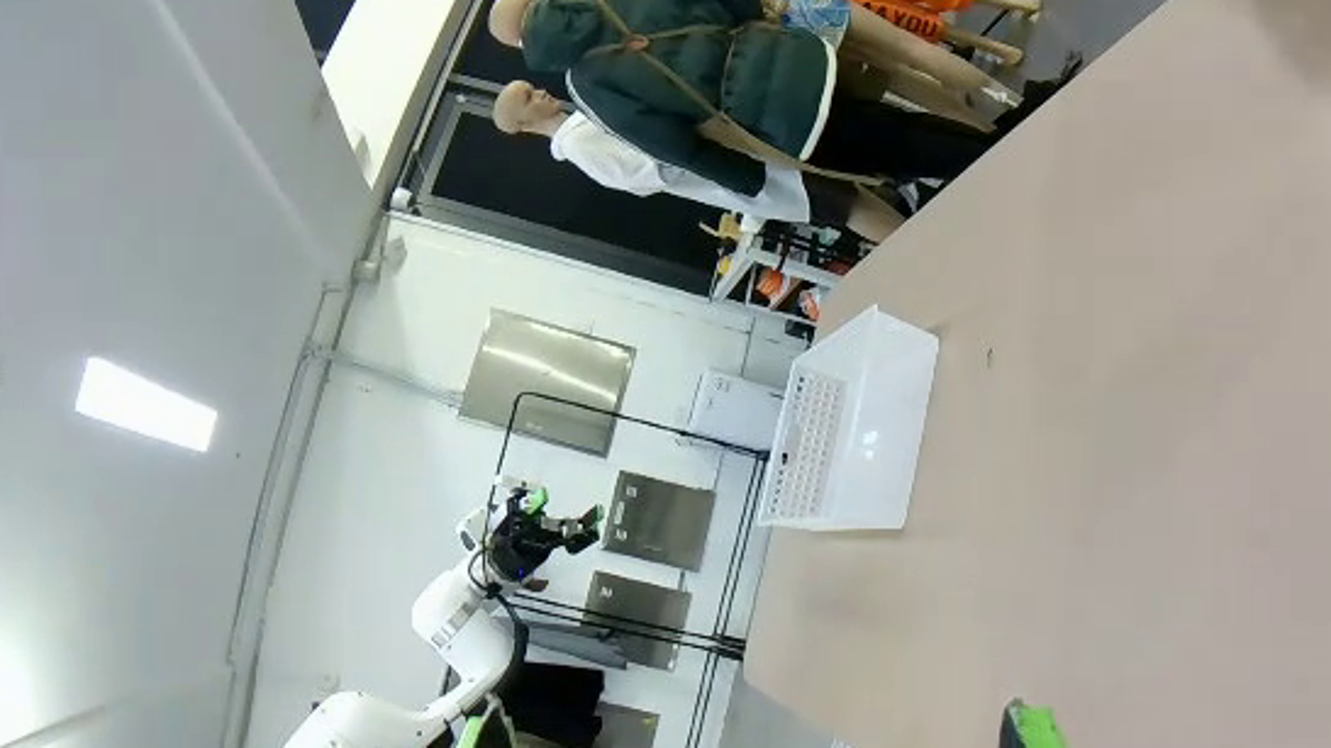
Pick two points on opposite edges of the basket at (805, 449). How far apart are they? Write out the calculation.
True span: about 21.9 cm
Opposite edges: (830, 530), (874, 308)
Span in the image = sqrt((874 - 830)^2 + (530 - 308)^2) = 226 px
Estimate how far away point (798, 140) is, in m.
2.097
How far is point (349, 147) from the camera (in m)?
3.360
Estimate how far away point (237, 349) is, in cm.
287.1
